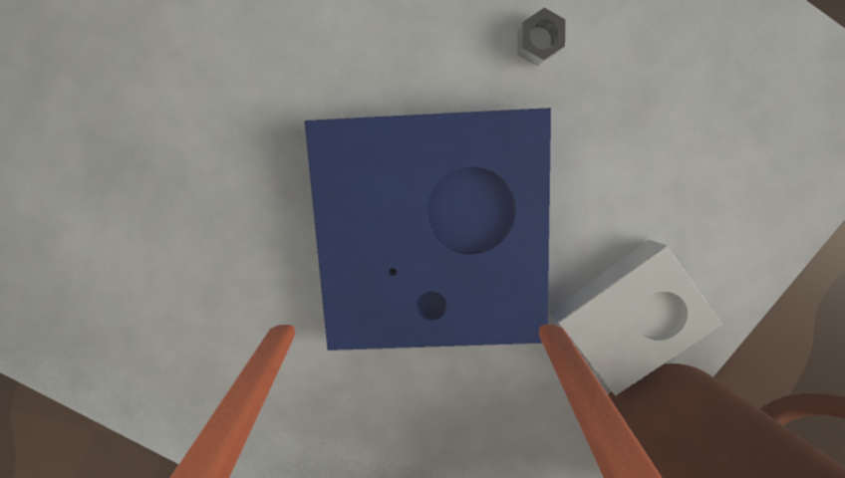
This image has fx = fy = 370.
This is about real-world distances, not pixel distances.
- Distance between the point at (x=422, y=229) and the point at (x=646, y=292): 11.5 cm
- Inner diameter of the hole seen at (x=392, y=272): 0.4 cm
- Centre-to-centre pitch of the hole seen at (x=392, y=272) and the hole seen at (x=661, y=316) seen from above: 13.6 cm
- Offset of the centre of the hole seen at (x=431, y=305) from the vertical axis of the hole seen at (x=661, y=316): 11.5 cm
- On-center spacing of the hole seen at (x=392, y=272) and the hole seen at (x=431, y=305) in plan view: 2.6 cm
